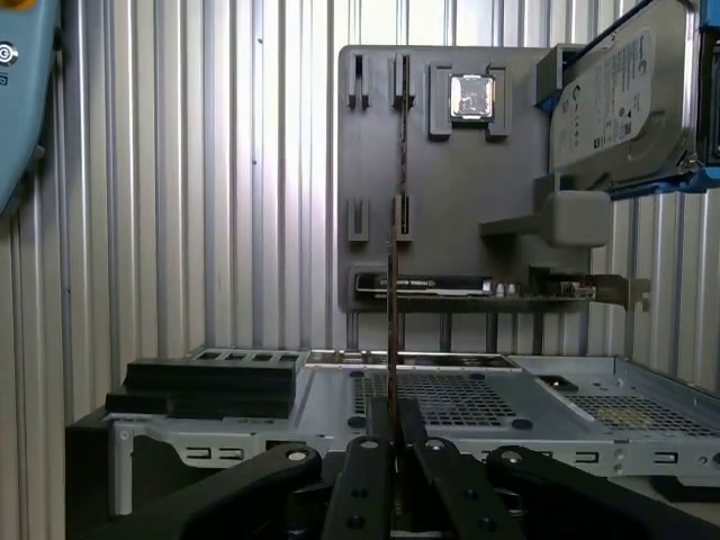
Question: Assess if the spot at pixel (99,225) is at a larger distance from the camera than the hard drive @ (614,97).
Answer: Yep

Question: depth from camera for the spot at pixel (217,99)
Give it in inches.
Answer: 14.0 inches

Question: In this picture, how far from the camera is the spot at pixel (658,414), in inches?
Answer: 10.9 inches

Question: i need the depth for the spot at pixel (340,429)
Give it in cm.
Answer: 20.9 centimetres

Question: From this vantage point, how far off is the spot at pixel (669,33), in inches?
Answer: 9.0 inches

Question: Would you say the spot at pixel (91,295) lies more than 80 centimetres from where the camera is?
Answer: Nope

